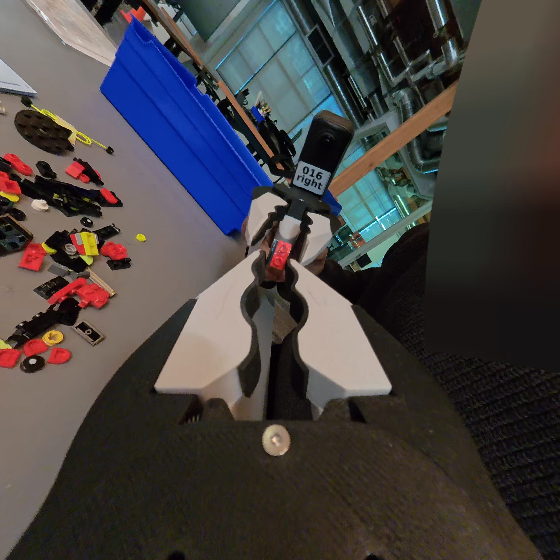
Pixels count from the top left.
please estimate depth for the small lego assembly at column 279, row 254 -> 0.14 m
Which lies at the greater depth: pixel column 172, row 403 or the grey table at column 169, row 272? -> The grey table at column 169, row 272
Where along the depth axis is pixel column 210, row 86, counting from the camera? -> 3.22 m
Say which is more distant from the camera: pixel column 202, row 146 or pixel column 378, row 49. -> Pixel column 378, row 49
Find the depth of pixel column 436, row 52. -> 2.82 m
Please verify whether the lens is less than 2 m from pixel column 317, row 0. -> No
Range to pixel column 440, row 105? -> 2.39 m
